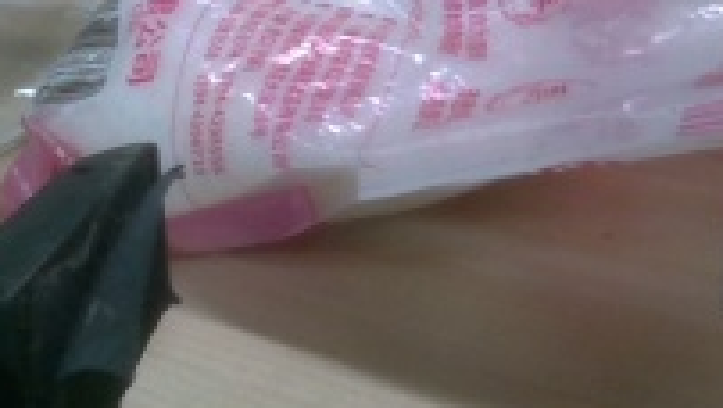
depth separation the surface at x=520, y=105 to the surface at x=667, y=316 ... 3cm.
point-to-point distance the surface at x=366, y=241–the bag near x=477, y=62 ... 6cm.
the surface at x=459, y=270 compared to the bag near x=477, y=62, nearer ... The bag near x=477, y=62.
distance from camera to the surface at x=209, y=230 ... 17cm.
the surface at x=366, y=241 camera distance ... 19cm.
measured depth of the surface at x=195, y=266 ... 20cm.
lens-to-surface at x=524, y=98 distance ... 13cm.
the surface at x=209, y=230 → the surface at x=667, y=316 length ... 10cm.
